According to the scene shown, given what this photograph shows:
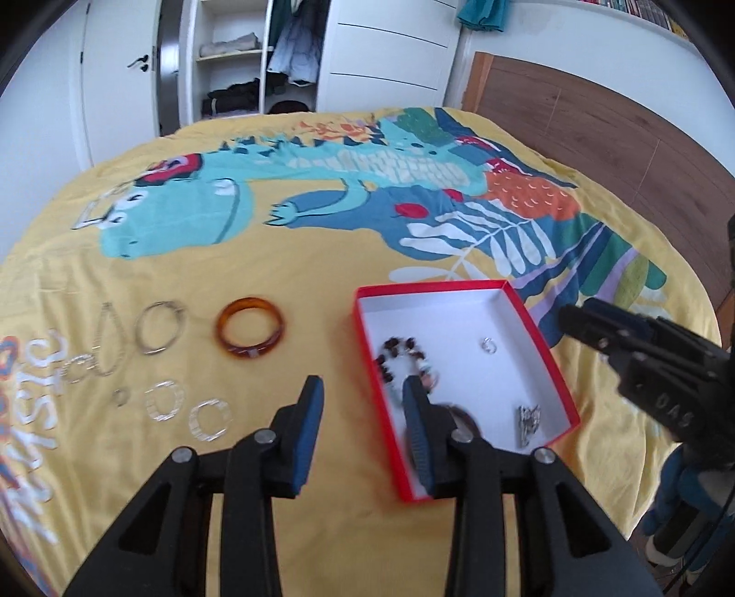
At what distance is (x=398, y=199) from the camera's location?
495 millimetres

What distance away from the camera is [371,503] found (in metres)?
0.185

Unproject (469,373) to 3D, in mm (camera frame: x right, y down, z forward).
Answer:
(113, 68, 281)

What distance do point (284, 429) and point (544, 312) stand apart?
401 millimetres

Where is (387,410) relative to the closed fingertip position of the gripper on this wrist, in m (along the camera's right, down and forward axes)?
(0.019, 0.044, 0.079)

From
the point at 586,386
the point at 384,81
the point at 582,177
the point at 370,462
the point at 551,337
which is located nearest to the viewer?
the point at 370,462

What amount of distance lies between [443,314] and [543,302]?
0.189 m

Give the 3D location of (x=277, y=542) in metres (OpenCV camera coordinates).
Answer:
(-0.066, 0.177, 0.153)

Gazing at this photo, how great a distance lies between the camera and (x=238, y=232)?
0.377 m

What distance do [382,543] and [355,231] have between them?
1.250ft

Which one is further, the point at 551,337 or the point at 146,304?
the point at 551,337

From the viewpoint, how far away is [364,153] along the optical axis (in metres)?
0.645

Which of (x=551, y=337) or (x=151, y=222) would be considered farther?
(x=151, y=222)

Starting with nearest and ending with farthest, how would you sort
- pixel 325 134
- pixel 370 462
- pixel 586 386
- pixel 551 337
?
1. pixel 370 462
2. pixel 586 386
3. pixel 551 337
4. pixel 325 134

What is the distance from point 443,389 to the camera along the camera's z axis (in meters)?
0.264

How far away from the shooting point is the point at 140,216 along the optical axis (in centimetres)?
38.6

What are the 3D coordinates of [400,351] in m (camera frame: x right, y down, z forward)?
(0.038, 0.042, 0.286)

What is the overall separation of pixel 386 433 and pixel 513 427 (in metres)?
0.142

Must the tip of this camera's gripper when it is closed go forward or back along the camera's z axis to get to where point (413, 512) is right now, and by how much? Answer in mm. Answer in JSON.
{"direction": "forward", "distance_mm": 52}

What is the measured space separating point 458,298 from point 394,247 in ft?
0.394

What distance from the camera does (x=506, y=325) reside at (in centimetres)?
32.5

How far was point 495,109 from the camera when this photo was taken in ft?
3.179

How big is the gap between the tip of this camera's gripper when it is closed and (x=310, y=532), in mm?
145

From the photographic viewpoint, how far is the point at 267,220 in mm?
403

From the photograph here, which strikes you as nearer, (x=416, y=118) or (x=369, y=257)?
(x=369, y=257)

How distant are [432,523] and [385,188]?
0.535m

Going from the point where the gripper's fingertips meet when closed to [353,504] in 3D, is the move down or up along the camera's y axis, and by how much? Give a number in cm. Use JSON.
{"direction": "down", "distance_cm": 11.8}
